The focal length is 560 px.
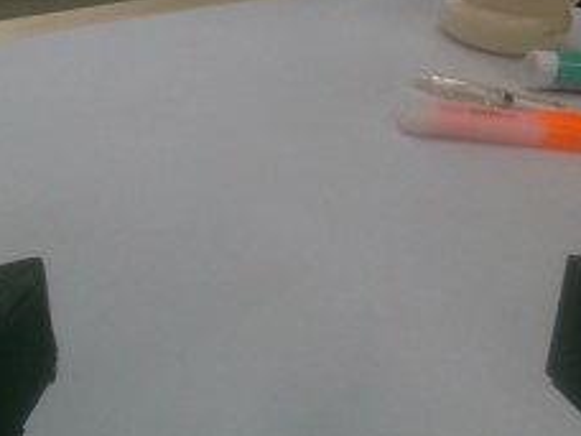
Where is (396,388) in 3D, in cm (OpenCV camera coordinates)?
(3.6, 5.8, 18.9)

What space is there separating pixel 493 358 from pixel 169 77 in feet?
0.851

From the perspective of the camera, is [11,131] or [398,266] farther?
[11,131]

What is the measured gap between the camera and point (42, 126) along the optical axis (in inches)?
11.65

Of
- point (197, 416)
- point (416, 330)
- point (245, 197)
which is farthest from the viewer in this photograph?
point (245, 197)

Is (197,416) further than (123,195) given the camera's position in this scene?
No

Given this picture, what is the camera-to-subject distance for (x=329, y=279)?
228 millimetres

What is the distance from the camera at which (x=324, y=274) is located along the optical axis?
0.757 ft

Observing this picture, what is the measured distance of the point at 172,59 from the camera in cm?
38.0

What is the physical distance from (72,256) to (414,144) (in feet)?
0.655

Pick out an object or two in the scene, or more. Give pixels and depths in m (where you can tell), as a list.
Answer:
- orange highlighter (503, 126): 0.331 m
- clear pen (472, 90)

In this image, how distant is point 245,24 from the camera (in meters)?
0.449

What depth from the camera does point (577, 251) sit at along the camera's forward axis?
0.262 meters

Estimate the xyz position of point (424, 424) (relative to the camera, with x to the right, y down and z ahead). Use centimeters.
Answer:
(4.3, 6.7, 17.9)

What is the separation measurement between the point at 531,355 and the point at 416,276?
5.2 centimetres

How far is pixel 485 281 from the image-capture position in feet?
0.783

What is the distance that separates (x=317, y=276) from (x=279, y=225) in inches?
1.38

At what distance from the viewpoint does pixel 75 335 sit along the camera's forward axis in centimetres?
19.0
